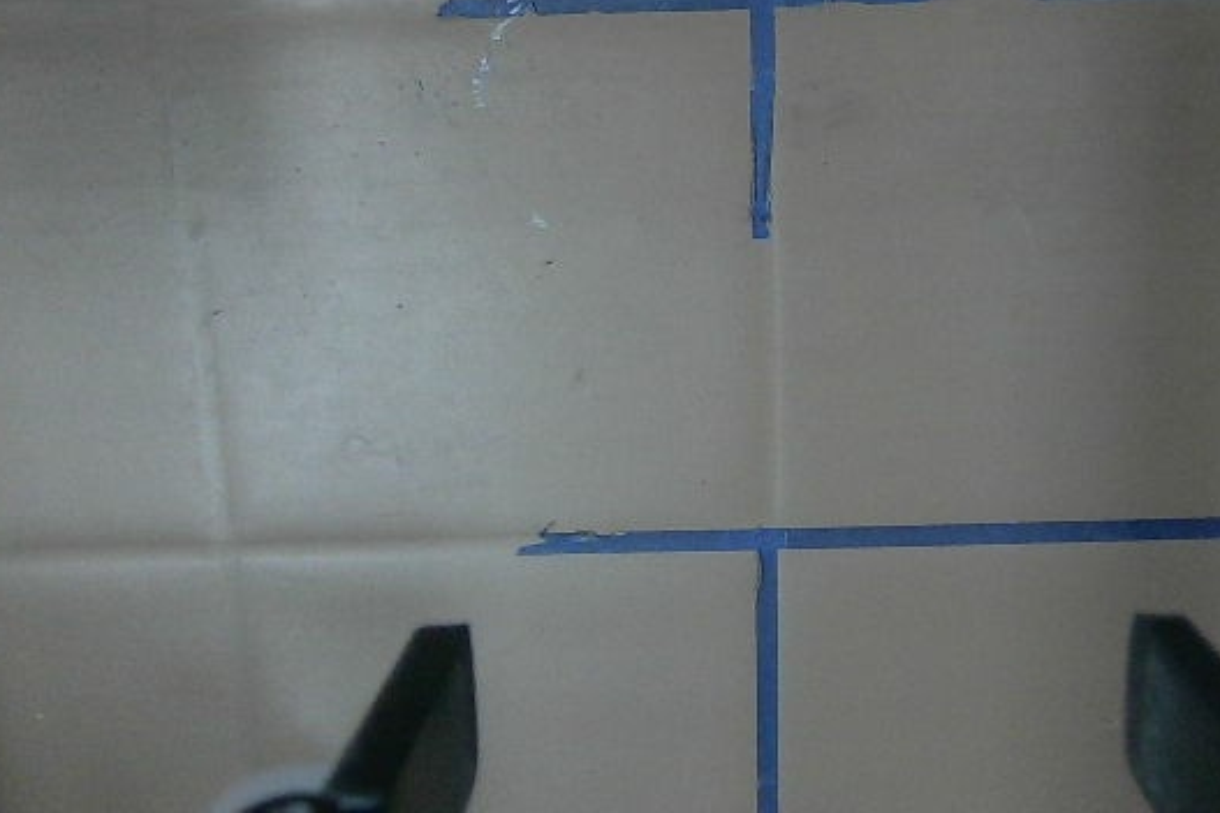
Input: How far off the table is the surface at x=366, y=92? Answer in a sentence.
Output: The surface at x=366, y=92 is 0.0 centimeters above the table.
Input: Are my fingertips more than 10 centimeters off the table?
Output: Yes.
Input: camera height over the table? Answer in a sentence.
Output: The lens's height over the table is 45.7 centimeters.
